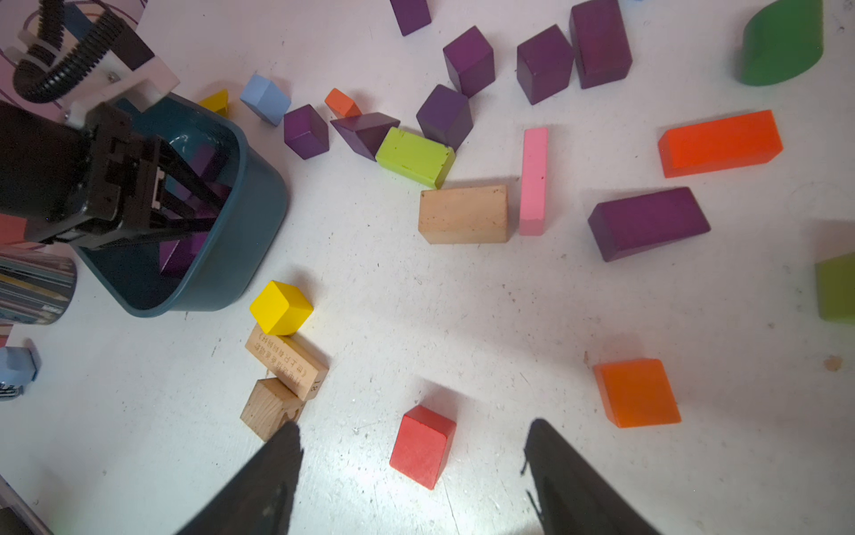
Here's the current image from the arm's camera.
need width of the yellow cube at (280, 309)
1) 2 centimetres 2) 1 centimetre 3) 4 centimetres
3
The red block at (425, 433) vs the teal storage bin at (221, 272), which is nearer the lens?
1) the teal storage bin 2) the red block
2
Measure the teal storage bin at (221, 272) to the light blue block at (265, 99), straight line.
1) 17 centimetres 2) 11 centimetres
1
